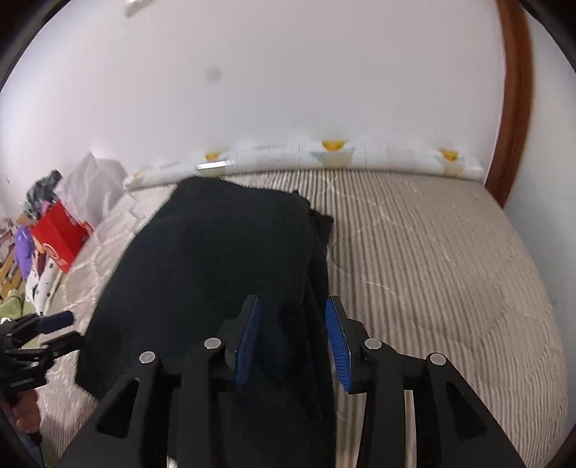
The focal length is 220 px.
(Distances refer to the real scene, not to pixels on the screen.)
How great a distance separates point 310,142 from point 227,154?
0.167 metres

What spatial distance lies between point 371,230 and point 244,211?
159mm

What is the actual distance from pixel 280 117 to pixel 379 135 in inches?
7.45

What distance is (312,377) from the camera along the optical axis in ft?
0.422

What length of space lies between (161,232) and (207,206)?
6.7 centimetres

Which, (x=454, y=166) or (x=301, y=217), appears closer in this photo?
(x=301, y=217)

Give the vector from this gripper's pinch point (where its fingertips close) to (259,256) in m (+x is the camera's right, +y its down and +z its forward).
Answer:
(-0.028, -0.026, 0.062)

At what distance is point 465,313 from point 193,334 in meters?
0.263

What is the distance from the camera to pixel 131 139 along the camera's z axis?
415 millimetres

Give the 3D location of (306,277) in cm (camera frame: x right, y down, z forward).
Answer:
(1.3, 2.6, 18.0)

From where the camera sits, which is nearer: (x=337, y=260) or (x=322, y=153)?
(x=337, y=260)

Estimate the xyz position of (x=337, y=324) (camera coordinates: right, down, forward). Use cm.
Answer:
(2.1, 3.5, 9.5)

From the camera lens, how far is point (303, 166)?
0.395 m

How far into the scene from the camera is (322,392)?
0.127 m

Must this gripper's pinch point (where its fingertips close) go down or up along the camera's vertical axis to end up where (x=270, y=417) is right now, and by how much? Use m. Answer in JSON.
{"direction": "down", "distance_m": 0.068}

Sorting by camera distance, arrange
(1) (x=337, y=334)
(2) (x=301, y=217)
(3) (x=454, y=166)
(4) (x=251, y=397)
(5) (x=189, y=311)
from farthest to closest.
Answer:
(3) (x=454, y=166) → (2) (x=301, y=217) → (5) (x=189, y=311) → (4) (x=251, y=397) → (1) (x=337, y=334)

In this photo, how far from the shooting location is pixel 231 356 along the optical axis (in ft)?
0.233

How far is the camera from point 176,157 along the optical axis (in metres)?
0.446

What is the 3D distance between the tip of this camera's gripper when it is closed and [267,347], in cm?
3.7

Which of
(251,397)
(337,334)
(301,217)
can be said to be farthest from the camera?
(301,217)

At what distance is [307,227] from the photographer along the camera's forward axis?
0.705 ft

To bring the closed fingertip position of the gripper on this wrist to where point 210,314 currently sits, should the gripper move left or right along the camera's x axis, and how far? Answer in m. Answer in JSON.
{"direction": "left", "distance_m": 0.063}

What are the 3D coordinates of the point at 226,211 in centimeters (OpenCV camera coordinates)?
(-7.2, -3.8, 24.5)

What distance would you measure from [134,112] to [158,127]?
0.086 meters

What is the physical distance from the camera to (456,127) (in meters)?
0.309

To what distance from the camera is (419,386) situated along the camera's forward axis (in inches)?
2.41

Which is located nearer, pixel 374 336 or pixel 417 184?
pixel 374 336
